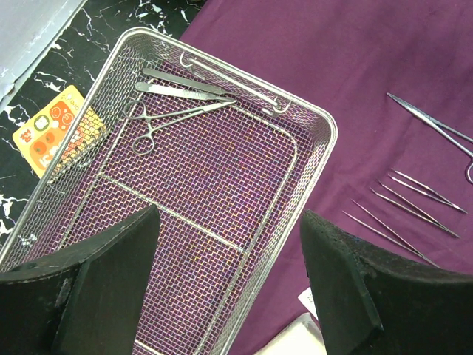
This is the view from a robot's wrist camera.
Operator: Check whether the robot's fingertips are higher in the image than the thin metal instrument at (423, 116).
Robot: no
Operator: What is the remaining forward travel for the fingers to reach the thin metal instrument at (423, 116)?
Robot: around 20.0 cm
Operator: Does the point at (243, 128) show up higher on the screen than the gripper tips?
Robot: yes
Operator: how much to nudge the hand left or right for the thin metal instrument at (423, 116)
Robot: right 23.1 cm
